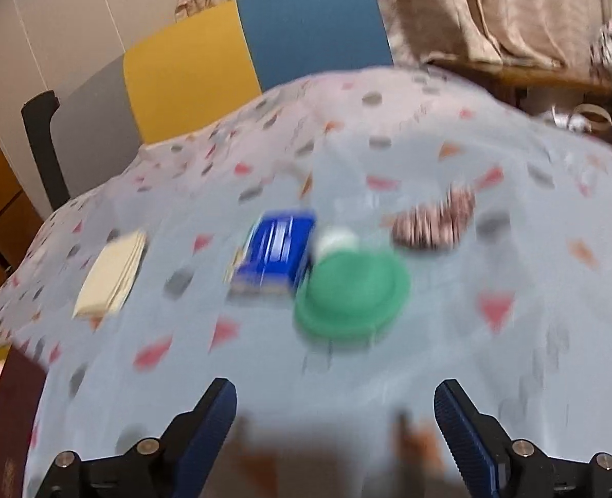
**camera to point 113,375 distance pls
Use m.**
approximately 0.21 m

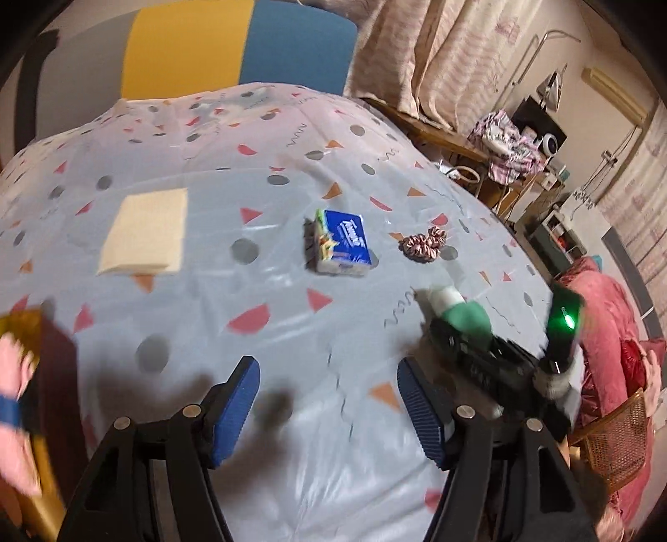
**camera to point 341,310 distance pls
Use m.**
approximately 0.24 m

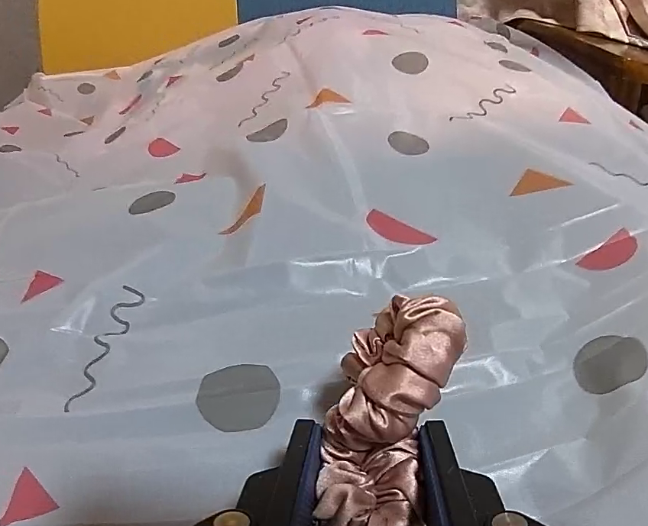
**camera to point 537,10 distance pls
Use m.**
approximately 0.81 m

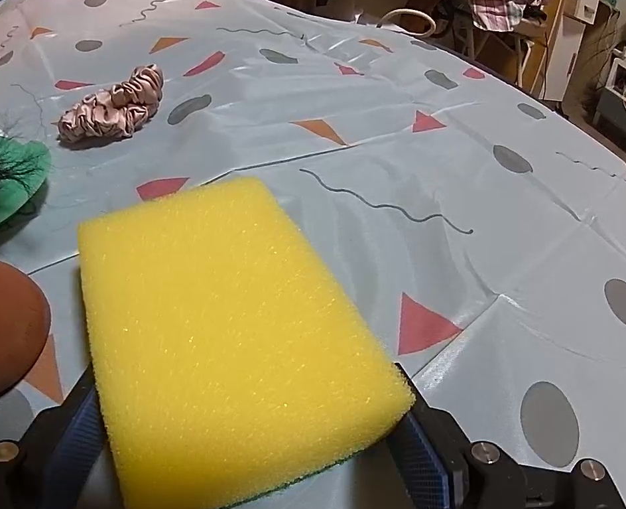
**camera to point 443,364 distance pls
Use m.**
approximately 0.13 m

